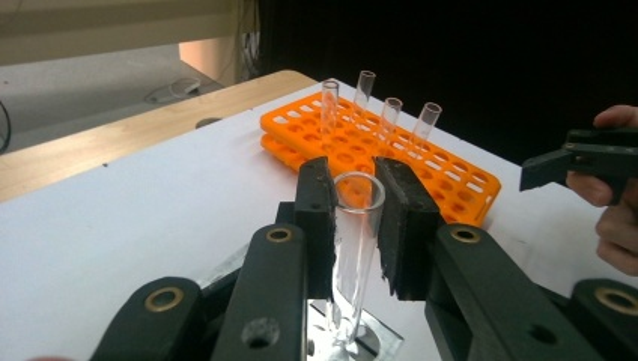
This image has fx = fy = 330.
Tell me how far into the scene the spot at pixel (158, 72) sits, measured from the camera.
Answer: 194.6 centimeters, roughly.
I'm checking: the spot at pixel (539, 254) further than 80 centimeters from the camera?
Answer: no
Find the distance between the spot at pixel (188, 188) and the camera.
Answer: It's 32.4 centimeters away.
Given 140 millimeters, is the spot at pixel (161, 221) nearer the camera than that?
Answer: no
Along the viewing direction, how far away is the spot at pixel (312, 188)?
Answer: The camera is 8.8 centimeters from the spot at pixel (312, 188).
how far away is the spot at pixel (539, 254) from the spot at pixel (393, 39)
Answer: The distance is about 96.2 centimeters.
